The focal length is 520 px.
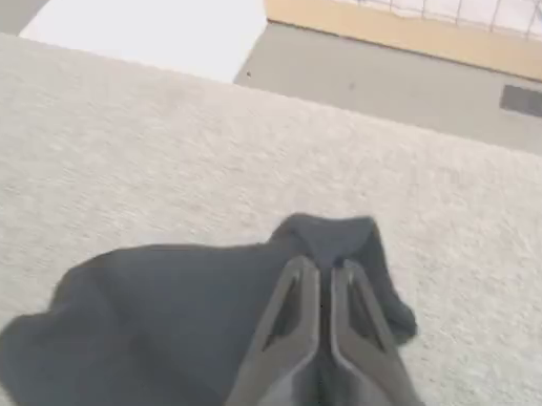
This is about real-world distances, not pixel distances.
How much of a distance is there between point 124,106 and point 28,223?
0.090 m

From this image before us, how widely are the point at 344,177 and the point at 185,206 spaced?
0.273ft

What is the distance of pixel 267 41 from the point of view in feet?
2.852

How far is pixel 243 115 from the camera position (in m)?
0.303

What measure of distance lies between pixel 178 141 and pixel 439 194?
0.145m

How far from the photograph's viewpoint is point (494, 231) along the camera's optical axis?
0.243 m

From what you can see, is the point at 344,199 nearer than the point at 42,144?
Yes

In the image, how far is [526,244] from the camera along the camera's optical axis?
0.777ft

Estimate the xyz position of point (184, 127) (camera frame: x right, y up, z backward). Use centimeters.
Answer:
(-4.9, 4.3, -29.9)

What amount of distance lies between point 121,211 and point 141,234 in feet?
0.065

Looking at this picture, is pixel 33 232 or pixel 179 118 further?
pixel 179 118

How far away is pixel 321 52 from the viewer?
83.7 cm

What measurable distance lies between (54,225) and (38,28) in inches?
21.45

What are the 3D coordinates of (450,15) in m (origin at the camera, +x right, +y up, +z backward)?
(0.253, 0.265, -0.718)

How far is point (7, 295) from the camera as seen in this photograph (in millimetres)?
245

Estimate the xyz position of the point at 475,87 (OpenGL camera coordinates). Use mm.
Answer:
(305, 172, -753)

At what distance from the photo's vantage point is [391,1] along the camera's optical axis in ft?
2.439

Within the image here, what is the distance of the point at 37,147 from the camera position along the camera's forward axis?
29.8cm

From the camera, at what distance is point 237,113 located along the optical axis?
0.304 m

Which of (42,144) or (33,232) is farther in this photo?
(42,144)

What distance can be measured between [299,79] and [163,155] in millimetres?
566
